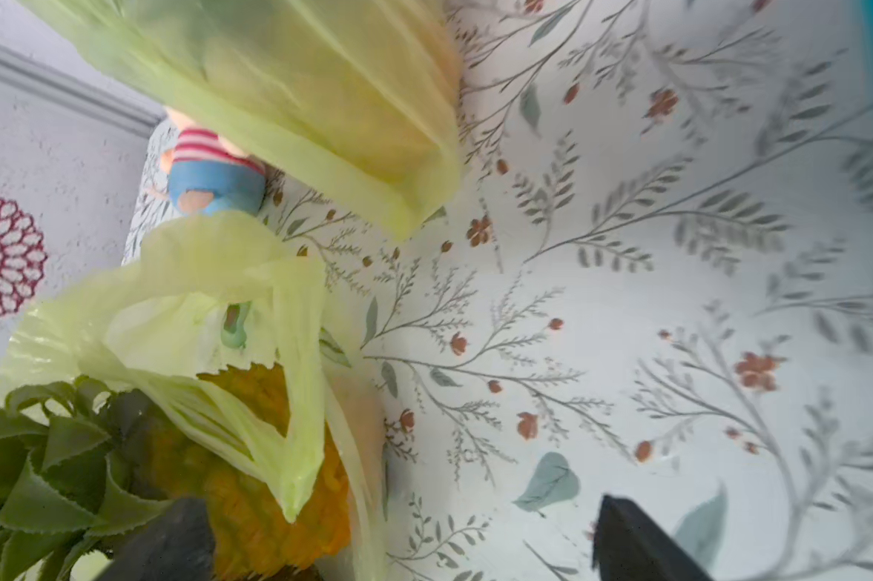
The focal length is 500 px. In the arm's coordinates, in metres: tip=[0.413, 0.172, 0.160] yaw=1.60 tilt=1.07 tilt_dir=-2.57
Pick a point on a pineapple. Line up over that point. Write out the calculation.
Pineapple: at (252, 503)
Where the gripper would land: (666, 499)
Offset right in the image ≈ -0.142 m
Offset up in the image ≈ -0.005 m
Image right, in the arm's axes = (cos(yaw), sin(yaw)) = (cos(1.60), sin(1.60)) = (-0.029, 1.000)
Image up, in the arm's axes = (-sin(yaw), cos(yaw)) = (-1.000, -0.029)
Move = offset right × image right + offset up × image up = -0.142 × (-0.029, 1.000) + (-0.005) × (-1.000, -0.029) = (0.009, -0.142) m
Goal = tip + move = (0.413, 0.172) + (0.009, -0.142) = (0.422, 0.030) m
Length of the move = √(0.009² + (-0.142)²) = 0.142 m
Lined up already (within 0.02 m)? 0.142 ≥ 0.02, so no
